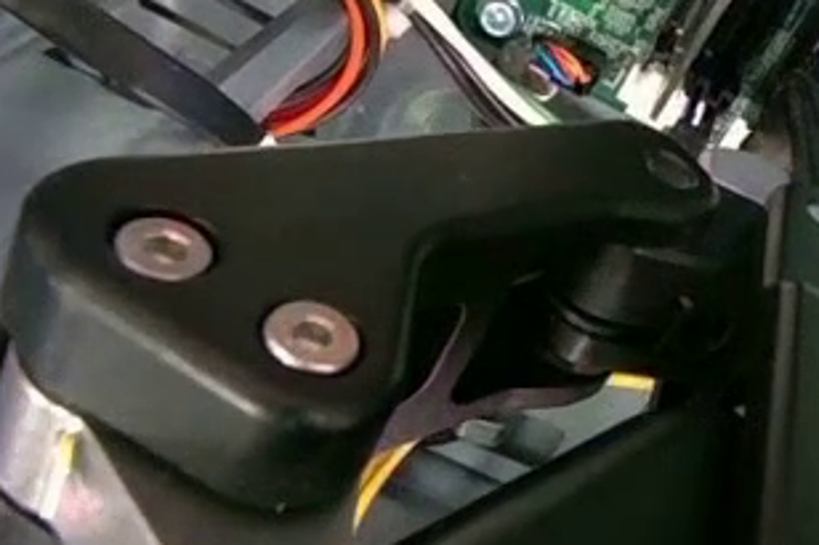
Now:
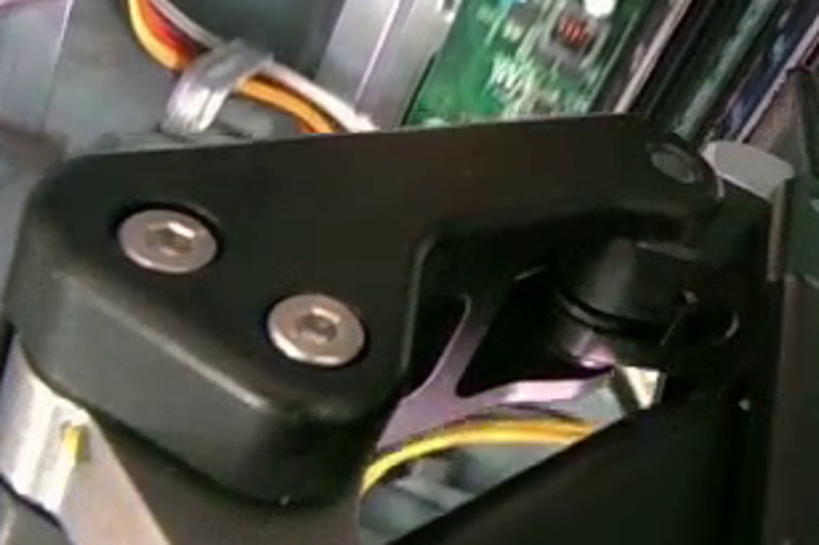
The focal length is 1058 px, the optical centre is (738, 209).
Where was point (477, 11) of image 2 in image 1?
out of view
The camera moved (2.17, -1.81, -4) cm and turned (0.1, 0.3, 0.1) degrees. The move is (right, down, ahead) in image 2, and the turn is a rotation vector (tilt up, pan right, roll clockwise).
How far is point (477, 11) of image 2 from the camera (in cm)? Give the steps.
In image 1: out of view, so can't triangulate
Depth by eye ≈ 20.8 cm
